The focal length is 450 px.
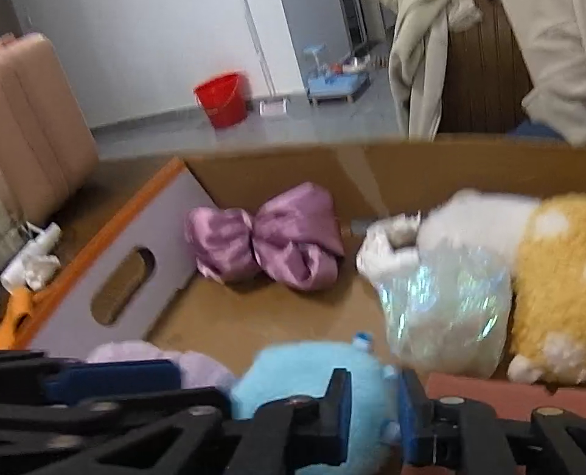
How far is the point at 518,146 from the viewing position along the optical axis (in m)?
0.241

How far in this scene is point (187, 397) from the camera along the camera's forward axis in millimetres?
140

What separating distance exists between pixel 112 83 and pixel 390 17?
255.4 centimetres

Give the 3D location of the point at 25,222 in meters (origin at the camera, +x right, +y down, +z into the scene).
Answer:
(-0.329, -0.025, 0.482)

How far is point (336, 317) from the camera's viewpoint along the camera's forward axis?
26.6cm

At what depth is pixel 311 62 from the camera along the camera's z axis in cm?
273.8

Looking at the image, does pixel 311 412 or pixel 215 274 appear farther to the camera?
pixel 215 274

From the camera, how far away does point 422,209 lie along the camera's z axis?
29.4cm

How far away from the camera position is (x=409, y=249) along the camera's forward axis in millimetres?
264

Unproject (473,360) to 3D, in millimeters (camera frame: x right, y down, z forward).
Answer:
(76, 52, 176)

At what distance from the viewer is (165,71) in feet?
10.070

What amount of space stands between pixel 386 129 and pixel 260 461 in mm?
2269

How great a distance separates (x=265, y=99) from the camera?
2873 mm

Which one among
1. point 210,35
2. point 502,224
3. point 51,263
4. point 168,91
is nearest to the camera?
point 502,224

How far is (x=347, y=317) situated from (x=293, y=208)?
0.257ft

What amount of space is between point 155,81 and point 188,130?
54.7 cm

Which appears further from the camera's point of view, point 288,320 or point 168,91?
point 168,91

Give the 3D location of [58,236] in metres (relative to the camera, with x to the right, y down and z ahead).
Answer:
(-0.279, -0.006, 0.483)

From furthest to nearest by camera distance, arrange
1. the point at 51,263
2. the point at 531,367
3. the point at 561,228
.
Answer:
the point at 51,263, the point at 561,228, the point at 531,367

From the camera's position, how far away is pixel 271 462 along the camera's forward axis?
71 mm

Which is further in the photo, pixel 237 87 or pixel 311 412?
pixel 237 87

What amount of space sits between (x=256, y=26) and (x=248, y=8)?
0.130m

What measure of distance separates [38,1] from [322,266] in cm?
422.2
